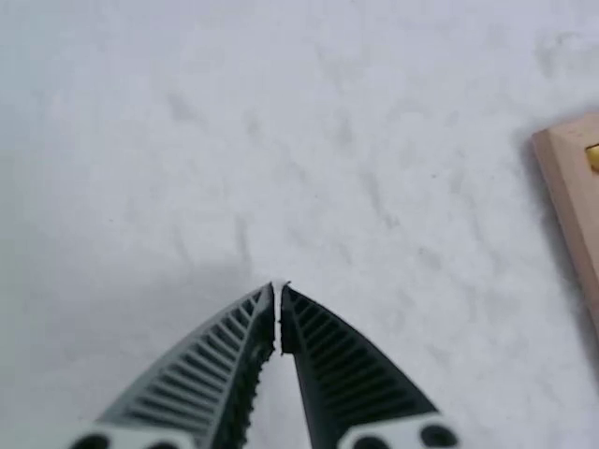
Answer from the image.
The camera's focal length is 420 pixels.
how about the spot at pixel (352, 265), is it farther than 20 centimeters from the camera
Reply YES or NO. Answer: NO
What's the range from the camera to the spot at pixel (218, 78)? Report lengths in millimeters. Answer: 134 millimeters
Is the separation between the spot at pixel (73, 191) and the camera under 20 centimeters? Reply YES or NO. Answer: YES
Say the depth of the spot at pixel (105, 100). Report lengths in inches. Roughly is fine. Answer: 5 inches
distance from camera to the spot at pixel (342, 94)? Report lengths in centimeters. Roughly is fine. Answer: 14 centimeters
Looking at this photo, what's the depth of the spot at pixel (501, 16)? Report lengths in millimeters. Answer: 137 millimeters
